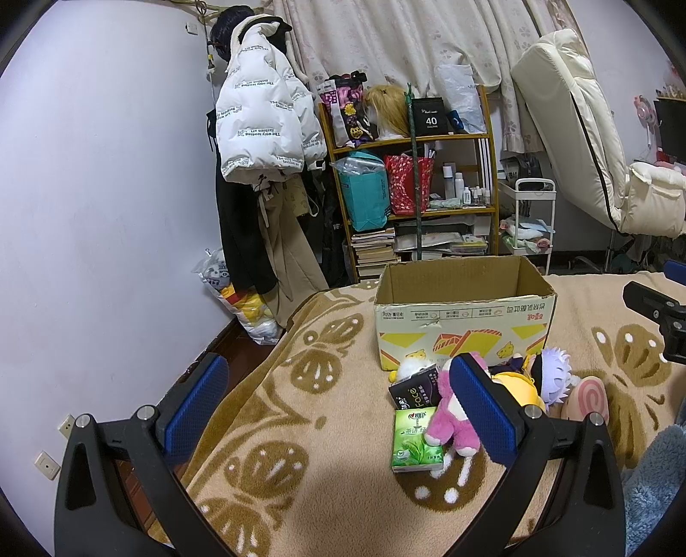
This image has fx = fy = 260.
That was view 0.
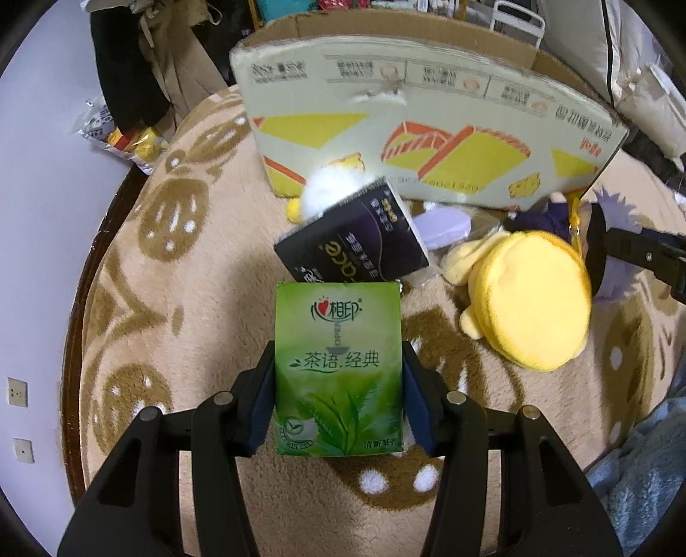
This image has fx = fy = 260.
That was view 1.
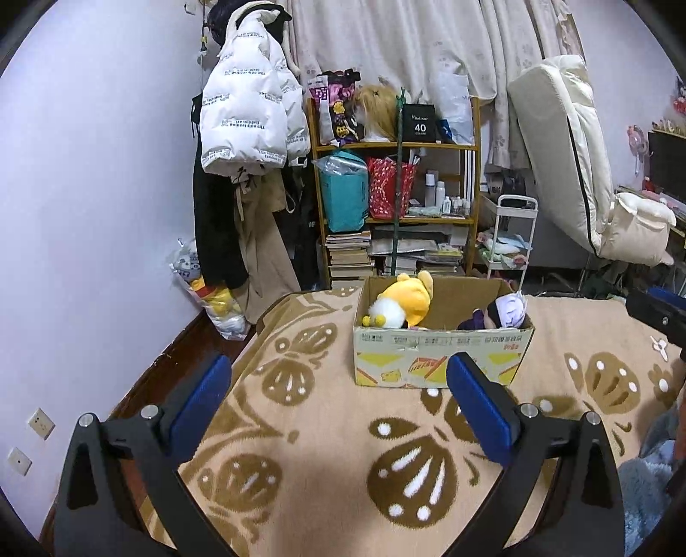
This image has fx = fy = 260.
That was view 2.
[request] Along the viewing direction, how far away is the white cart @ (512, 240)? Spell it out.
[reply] ninety-six centimetres
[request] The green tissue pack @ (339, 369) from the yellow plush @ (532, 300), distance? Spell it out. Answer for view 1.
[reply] ten centimetres
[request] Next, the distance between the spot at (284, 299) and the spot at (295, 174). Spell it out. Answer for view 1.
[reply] nine centimetres
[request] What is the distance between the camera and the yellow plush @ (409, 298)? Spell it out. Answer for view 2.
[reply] thirty-nine centimetres
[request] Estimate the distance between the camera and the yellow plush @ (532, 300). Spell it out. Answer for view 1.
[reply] eleven centimetres
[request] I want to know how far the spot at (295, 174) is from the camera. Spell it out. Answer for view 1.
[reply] sixteen centimetres
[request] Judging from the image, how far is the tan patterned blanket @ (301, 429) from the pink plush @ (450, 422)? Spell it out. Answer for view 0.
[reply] twenty centimetres
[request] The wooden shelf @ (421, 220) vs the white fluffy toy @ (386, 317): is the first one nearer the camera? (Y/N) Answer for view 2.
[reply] N
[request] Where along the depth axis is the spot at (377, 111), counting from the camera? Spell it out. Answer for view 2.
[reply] ninety-one centimetres
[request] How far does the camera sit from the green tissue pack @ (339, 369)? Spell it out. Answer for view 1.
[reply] ten centimetres
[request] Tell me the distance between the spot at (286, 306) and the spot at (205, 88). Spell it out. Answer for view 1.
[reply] ninety-five centimetres
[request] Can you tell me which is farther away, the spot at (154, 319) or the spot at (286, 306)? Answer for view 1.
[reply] the spot at (154, 319)
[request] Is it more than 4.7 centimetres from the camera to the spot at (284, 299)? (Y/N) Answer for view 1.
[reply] Y
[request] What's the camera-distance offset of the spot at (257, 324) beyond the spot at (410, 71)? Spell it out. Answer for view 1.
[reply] seven centimetres
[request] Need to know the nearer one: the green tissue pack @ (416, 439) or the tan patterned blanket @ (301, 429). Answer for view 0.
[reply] the green tissue pack
